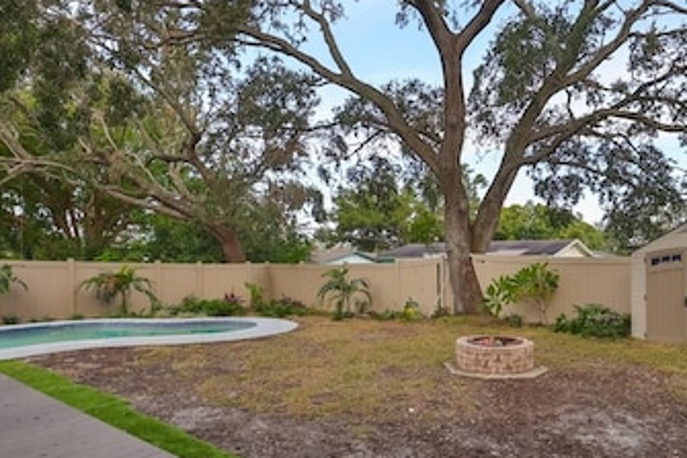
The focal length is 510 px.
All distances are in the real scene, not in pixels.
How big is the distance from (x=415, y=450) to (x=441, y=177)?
858 centimetres

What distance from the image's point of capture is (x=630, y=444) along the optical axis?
11.7 feet

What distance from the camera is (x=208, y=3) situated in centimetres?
1032

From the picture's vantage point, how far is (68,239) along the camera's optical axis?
19893mm

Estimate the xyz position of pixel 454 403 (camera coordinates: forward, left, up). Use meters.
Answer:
(4.87, -1.14, -1.76)

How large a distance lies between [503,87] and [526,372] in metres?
5.76

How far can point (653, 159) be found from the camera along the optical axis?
10609 mm

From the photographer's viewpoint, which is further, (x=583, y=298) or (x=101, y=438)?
(x=583, y=298)

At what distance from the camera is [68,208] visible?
784 inches

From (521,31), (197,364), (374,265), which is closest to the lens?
(197,364)

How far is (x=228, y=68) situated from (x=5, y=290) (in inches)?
258

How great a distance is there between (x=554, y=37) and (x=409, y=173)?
5.72 m

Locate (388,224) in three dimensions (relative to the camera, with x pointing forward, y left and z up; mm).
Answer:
(30311, -2996, 121)

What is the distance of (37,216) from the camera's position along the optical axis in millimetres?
20146

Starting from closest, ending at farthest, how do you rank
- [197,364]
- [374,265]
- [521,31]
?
[197,364] → [521,31] → [374,265]

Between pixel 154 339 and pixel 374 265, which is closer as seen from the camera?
pixel 154 339

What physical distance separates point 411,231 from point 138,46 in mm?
24562

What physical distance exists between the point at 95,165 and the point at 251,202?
3.95m

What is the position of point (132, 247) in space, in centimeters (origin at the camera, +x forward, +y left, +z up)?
(1892, 679, -76)

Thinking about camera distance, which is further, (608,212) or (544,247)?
(544,247)

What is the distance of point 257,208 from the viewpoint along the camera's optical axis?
47.7ft

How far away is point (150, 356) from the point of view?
7.90 meters

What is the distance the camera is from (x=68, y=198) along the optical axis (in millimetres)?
19609
